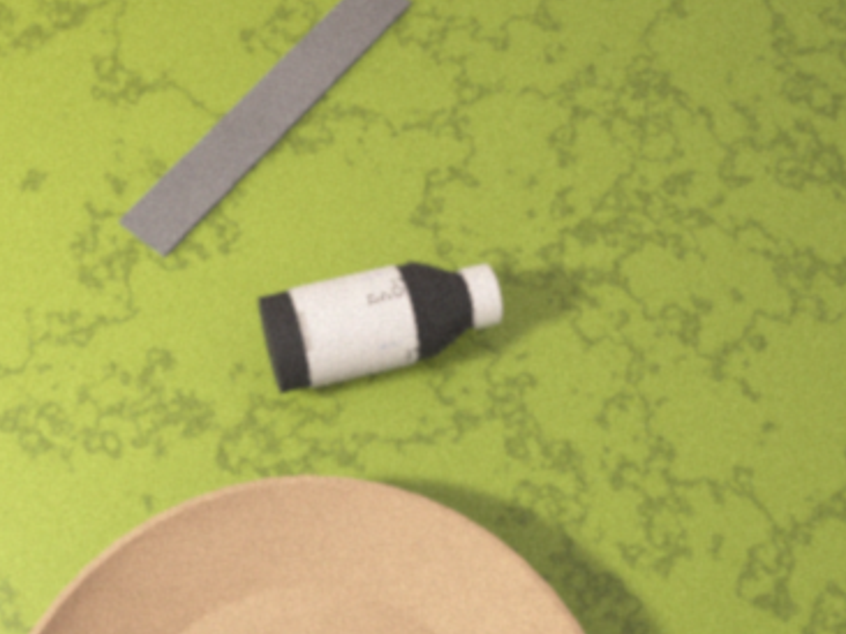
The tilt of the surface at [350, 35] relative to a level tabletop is 0 degrees.
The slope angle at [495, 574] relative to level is 39 degrees.
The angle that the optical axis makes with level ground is 65 degrees.
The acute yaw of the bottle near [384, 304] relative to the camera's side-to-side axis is 17 degrees.
